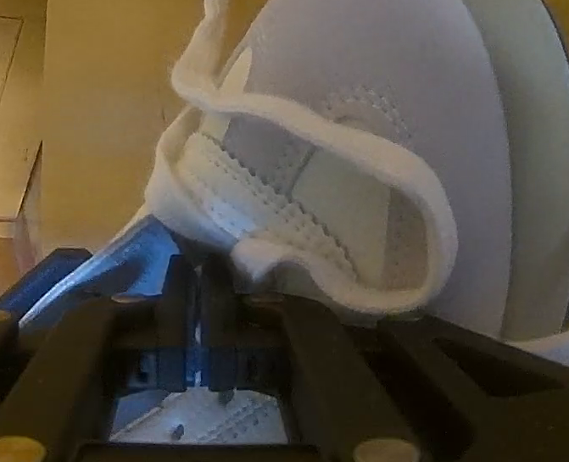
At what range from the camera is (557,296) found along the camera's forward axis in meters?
0.137

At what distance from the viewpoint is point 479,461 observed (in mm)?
61

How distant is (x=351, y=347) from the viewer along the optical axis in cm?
9.2

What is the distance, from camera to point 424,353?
0.090m
